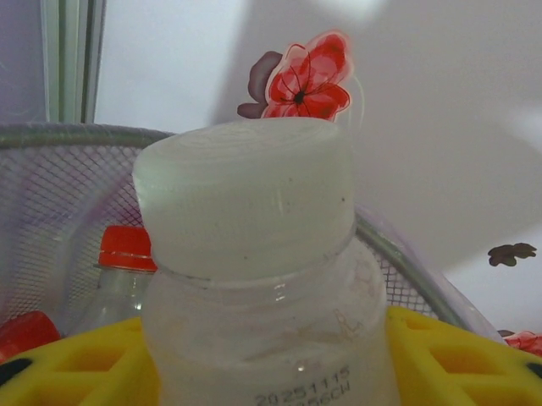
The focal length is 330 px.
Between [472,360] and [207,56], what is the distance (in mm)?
298

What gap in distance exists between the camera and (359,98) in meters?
0.281

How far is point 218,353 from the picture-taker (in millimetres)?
62

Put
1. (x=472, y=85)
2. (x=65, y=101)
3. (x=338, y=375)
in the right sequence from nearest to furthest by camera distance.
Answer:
(x=338, y=375)
(x=472, y=85)
(x=65, y=101)

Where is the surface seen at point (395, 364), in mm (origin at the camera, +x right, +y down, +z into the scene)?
(27, 35, 71)

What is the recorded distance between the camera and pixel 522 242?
32.2 cm

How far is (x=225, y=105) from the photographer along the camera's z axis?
12.70 inches

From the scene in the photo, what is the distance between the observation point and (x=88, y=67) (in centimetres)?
32.8

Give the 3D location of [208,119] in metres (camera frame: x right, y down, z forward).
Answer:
(-0.063, -0.085, 0.338)

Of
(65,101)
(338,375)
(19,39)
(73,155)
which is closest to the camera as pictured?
(338,375)

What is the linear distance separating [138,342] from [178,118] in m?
0.310

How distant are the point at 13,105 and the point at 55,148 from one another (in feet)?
0.895

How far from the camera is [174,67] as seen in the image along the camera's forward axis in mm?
312

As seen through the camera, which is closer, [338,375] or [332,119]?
[338,375]

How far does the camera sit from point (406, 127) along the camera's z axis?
28.5cm

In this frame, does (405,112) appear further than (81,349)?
Yes

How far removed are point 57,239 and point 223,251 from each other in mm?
111

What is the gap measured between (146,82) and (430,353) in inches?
13.46

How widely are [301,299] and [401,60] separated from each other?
9.67 inches

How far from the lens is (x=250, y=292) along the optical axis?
0.066m

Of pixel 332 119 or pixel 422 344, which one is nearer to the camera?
pixel 422 344

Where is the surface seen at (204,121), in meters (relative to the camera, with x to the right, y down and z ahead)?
(-0.068, -0.084, 0.341)

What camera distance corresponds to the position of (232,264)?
0.066m
